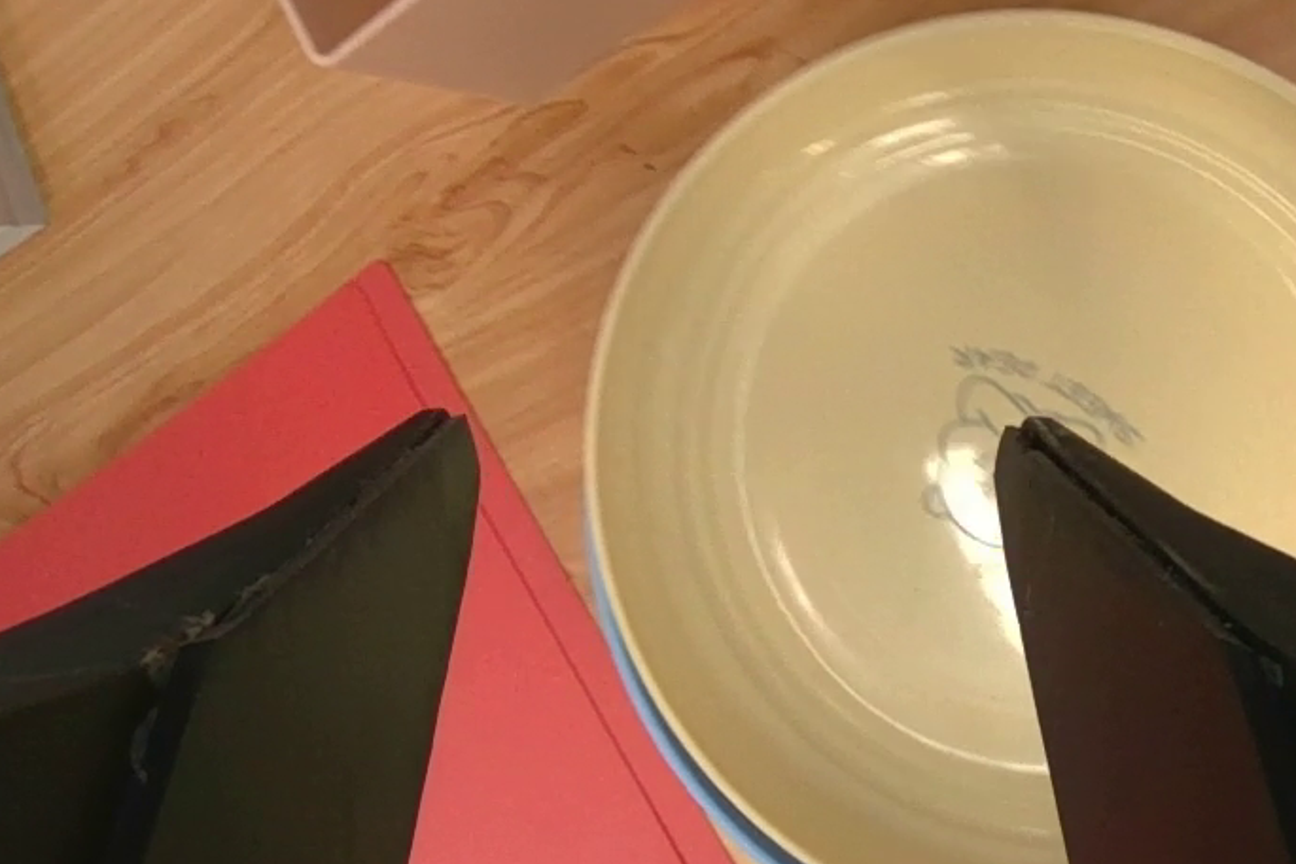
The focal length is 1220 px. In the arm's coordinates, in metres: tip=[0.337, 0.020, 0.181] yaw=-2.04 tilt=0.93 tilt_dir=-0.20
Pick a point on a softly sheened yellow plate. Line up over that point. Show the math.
Softly sheened yellow plate: at (1187, 278)
Where the gripper would land: (951, 370)
Error right in the image: about 0.055 m
Error up in the image: about 0.022 m
Image right, in the arm's axes = (cos(yaw), sin(yaw)) = (cos(-2.04), sin(-2.04)) = (-0.452, -0.892)
Image up, in the arm's axes = (-sin(yaw), cos(yaw)) = (0.892, -0.452)
Move = error right * image right + error up * image up = 0.055 * (-0.452, -0.892) + 0.022 * (0.892, -0.452) = (-0.005, -0.059) m
New position = tip + move = (0.337, 0.020) + (-0.005, -0.059) = (0.332, -0.039) m
Length of the move = sqrt((-0.005)^2 + (-0.059)^2) = 0.059 m
Lined up to begin with (within 0.02 m)? 0.059 >= 0.02, so no
